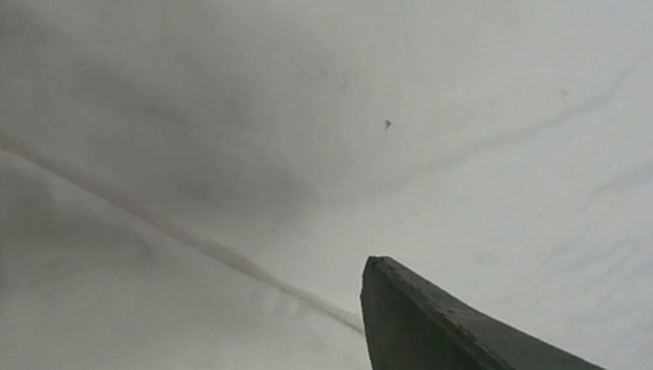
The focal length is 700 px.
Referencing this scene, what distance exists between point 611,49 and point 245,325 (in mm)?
126

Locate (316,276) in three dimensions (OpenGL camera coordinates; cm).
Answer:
(-0.3, -2.5, -19.5)

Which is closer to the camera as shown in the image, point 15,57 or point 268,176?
point 15,57

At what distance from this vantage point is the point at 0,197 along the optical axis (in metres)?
0.14

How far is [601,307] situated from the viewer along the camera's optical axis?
0.28 m

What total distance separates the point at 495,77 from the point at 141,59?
0.10 metres

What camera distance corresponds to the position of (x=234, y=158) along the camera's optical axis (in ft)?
0.53

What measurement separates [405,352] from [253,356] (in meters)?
0.08

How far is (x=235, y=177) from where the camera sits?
0.544 ft

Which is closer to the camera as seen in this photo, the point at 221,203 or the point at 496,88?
the point at 221,203

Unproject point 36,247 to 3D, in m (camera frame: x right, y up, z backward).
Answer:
(-0.064, -0.014, -0.147)

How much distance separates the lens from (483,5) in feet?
0.59

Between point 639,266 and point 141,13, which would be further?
point 639,266

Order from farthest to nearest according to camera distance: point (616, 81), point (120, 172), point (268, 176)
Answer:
point (616, 81)
point (268, 176)
point (120, 172)

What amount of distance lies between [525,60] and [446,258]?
61mm

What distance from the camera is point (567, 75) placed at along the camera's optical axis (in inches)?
8.11

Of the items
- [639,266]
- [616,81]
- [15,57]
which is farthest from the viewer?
[639,266]

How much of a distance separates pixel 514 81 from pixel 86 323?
12.7 centimetres

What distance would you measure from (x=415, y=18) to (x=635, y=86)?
3.42 inches

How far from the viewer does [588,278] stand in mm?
262

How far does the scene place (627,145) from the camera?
235 millimetres

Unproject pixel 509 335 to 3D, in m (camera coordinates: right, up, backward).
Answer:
(0.025, -0.021, -0.105)

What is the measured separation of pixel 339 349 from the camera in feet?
0.71
